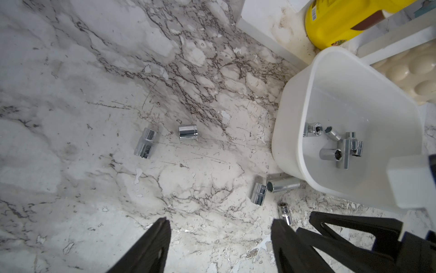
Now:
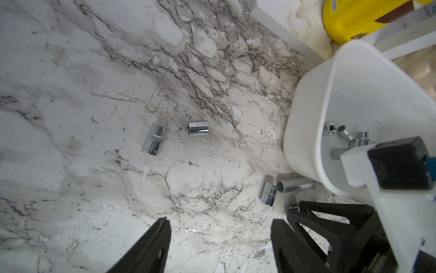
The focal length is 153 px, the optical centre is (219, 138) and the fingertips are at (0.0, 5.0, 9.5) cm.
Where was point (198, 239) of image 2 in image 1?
[190, 239]
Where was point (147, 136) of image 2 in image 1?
[139, 141]
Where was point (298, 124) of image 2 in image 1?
[284, 126]
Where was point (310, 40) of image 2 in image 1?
[293, 47]
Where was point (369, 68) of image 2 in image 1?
[348, 71]
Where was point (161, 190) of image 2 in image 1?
[153, 192]
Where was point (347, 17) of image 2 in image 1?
[326, 26]
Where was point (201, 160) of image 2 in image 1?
[192, 162]
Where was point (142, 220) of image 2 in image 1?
[136, 221]
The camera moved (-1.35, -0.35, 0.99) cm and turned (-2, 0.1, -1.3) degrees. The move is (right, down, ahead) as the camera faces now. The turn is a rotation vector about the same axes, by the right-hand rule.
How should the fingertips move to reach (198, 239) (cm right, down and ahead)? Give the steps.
In image 1: (190, 239)
Lens distortion: small
Without the rotation = (190, 239) rotated by (2, -0.1, 1.3) degrees = (188, 231)
Shift in x = 188 - 198 = -10 px
Pixels from centre = 188 - 219 = -31 px
Depth = (focal length × move right - pixels from centre × move ahead) / shift = (153 × (-1.35) - (-31) × 0.99) / (-10) = (-206.55 - (-30.69)) / (-10) = -175.86 / (-10) = 17.6 cm
Right of the camera ≈ -2.5 cm
Down from the camera ≈ 10.8 cm
From the fingertips = (right, down, depth) - fingertips = (-2.5, 10.8, 17.6) - (0.0, 5.0, 9.5) = (-2.5, 5.8, 8.1) cm
Would the fingertips close on that exact spot? no
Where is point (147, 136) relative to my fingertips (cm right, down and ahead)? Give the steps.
In image 1: (139, 141)
Lens distortion: small
Without the rotation = (139, 141) rotated by (2, -0.1, 1.3) degrees = (139, 134)
Shift in x = 139 - 147 = -8 px, too small to triangulate
Depth ≈ 15.0 cm
Right of the camera = (x - centre x) × depth / focal length = (147 - 219) × 15.0 / 153 = -7.1 cm
Down from the camera = (y - centre y) × depth / focal length = (136 - 138) × 15.0 / 153 = -0.2 cm
From the fingertips = (right, down, depth) - fingertips = (-7.1, -0.2, 15.0) - (0.0, 5.0, 9.5) = (-7.1, -5.2, 5.5) cm
Would the fingertips close on that exact spot? no
